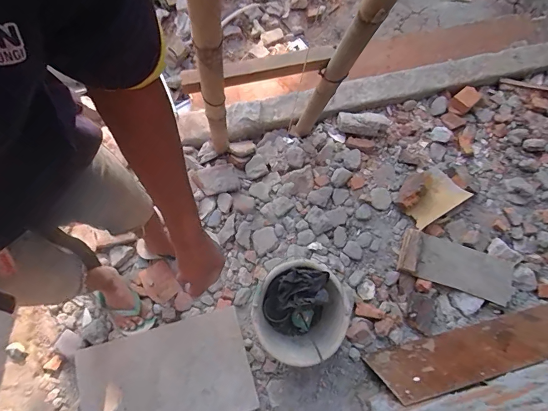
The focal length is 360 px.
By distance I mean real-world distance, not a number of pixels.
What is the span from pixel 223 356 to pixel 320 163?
0.758m

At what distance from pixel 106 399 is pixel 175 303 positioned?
318 mm

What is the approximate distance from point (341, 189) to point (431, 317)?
0.524 meters

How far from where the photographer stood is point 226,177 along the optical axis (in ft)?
4.326

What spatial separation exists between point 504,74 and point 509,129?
24.4cm

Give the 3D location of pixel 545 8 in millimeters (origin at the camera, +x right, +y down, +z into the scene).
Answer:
(1325, -959, 1755)

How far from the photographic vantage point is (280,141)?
1400 millimetres

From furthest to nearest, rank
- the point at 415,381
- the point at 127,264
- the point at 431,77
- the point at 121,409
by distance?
the point at 431,77 → the point at 127,264 → the point at 121,409 → the point at 415,381

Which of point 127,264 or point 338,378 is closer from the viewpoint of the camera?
point 338,378

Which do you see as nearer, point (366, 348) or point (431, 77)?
point (366, 348)

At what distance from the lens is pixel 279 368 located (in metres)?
1.112

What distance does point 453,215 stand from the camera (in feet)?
4.209

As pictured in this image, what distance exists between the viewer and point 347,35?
33.02 inches

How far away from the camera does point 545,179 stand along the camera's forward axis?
1.307 meters

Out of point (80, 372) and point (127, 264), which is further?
point (127, 264)

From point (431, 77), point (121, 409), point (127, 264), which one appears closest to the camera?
point (121, 409)

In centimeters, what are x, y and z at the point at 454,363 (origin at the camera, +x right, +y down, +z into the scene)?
(48.1, 42.2, 96.0)

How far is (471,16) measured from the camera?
184.5 centimetres

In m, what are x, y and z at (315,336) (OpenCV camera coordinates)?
(0.125, 0.399, 1.095)

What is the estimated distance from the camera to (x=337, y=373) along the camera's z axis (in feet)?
3.586

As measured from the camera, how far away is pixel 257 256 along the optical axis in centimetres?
124.0

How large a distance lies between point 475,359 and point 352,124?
0.862 meters

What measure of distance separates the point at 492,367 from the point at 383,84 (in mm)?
1064
